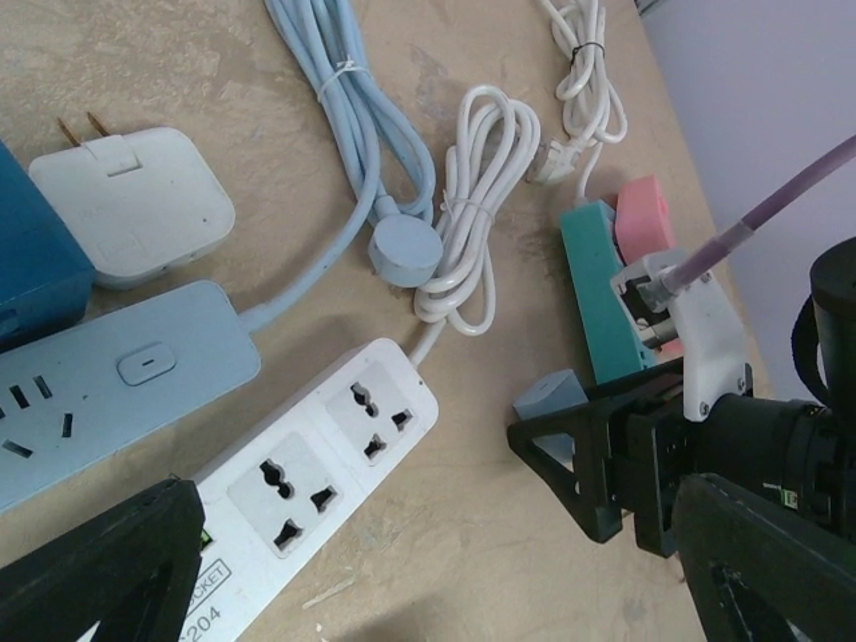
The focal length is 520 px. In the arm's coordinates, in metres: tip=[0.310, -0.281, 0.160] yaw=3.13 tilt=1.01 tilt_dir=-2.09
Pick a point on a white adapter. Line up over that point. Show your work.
White adapter: at (138, 197)
Going straight down, the gripper lands at: (236, 520)
Offset right in the picture ≈ -0.051 m
Offset up in the picture ≈ 0.120 m
Picture right, in the arm's axes = (cos(yaw), sin(yaw)) = (cos(3.13), sin(3.13)) = (-1.000, 0.012)
Picture up, in the arm's axes = (-sin(yaw), cos(yaw)) = (-0.012, -1.000)
Move = offset right × picture right + offset up × picture up = -0.051 × (-1.000, 0.012) + 0.120 × (-0.012, -1.000) = (0.050, -0.121) m
Target = tip + move = (0.310, -0.281) + (0.050, -0.121) = (0.360, -0.402) m
Length of the move = √(0.050² + (-0.121)²) = 0.131 m
Already lined up (within 0.02 m)? 0.131 ≥ 0.02, so no
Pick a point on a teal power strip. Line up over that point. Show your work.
Teal power strip: at (619, 355)
Going straight down, the gripper lands at: (236, 520)
Offset right in the picture ≈ 0.233 m
Offset up in the picture ≈ 0.103 m
Picture right, in the arm's axes = (cos(yaw), sin(yaw)) = (cos(3.13), sin(3.13)) = (-1.000, 0.012)
Picture up, in the arm's axes = (-sin(yaw), cos(yaw)) = (-0.012, -1.000)
Move = offset right × picture right + offset up × picture up = 0.233 × (-1.000, 0.012) + 0.103 × (-0.012, -1.000) = (-0.234, -0.100) m
Target = tip + move = (0.310, -0.281) + (-0.234, -0.100) = (0.076, -0.381) m
Length of the move = √((-0.234)² + (-0.100)²) = 0.254 m
Already lined up (within 0.02 m)? 0.254 ≥ 0.02, so no
